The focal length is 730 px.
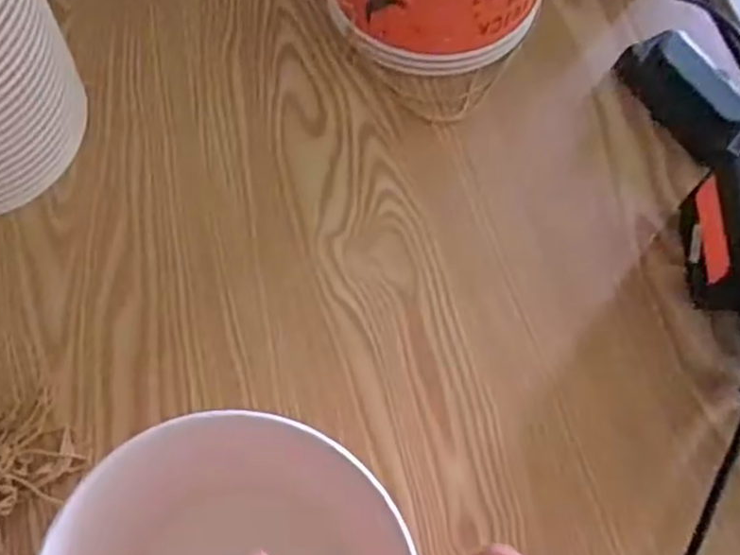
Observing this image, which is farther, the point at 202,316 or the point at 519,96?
the point at 519,96

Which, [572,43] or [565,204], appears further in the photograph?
[572,43]

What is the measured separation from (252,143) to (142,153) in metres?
0.08

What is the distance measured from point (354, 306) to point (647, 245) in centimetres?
20.1

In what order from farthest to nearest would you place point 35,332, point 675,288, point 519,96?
point 519,96 → point 675,288 → point 35,332

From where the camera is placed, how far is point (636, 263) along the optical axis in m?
0.52

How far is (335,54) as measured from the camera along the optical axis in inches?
22.37

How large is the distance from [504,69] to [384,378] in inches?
10.22

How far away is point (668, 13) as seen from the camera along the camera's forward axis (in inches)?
23.74

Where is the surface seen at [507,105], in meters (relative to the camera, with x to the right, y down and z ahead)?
(0.097, -0.126, 0.562)

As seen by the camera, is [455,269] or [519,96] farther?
[519,96]

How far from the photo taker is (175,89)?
54.5 cm

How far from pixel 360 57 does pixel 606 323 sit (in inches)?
10.37

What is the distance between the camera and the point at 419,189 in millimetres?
528

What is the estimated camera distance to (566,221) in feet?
1.73

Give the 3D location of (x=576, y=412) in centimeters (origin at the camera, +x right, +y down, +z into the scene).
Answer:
(12.6, 8.5, 47.6)

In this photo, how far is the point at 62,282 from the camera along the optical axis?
18.66 inches

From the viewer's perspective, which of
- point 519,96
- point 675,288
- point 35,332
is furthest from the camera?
point 519,96

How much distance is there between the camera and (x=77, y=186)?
1.645 ft

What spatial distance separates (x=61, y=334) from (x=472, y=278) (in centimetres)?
27.7

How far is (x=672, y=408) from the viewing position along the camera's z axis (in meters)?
0.48

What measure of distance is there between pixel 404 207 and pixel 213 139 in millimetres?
149

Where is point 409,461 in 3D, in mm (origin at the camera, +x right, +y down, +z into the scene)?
(23, 113, 450)
